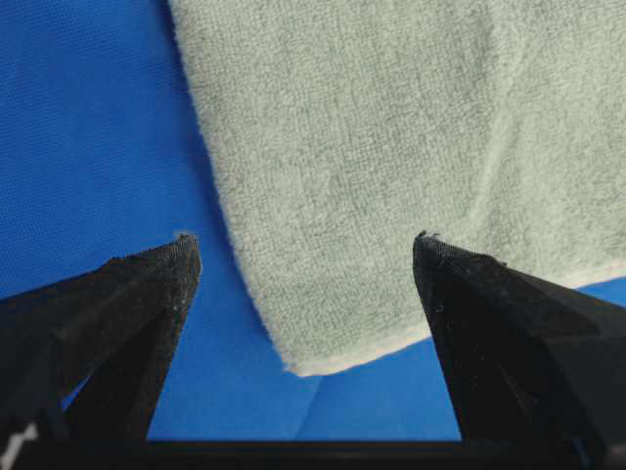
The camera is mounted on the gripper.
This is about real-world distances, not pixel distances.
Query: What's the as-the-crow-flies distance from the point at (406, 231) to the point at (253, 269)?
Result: Approximately 6.0cm
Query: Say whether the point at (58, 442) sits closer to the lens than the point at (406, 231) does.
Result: Yes
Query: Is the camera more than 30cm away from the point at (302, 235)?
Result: No
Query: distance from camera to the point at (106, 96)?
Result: Approximately 22.9cm
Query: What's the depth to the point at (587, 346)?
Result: Approximately 9.0cm
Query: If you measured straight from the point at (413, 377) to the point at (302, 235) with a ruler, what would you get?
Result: Approximately 8.4cm
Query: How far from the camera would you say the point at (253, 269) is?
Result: Approximately 23.5cm
